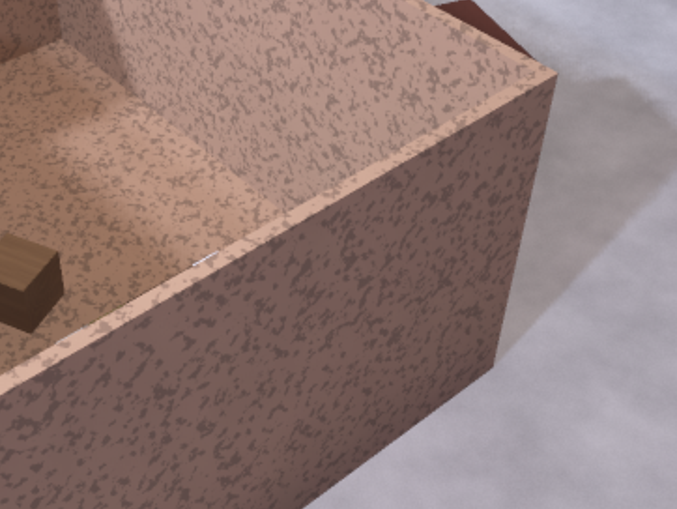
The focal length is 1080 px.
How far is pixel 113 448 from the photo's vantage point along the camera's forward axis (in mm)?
344

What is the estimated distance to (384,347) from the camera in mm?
440

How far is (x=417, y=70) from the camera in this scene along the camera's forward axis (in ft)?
1.520

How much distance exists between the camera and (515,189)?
17.52 inches

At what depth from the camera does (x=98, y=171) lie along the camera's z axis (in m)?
0.617

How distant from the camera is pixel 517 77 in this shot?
1.390ft
